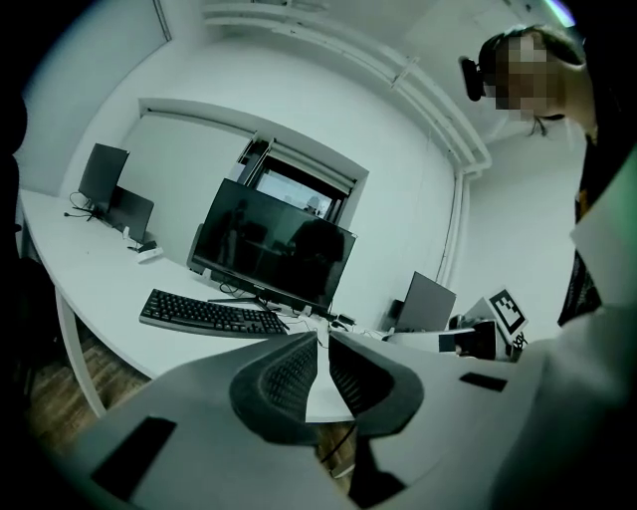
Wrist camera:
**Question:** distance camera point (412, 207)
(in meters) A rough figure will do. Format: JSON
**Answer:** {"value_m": 1.13}

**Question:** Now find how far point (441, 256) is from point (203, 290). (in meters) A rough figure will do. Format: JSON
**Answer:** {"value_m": 1.89}

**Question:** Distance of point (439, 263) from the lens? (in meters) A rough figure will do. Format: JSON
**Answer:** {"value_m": 1.29}

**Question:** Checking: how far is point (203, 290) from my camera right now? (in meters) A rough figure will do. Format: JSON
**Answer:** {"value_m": 0.54}

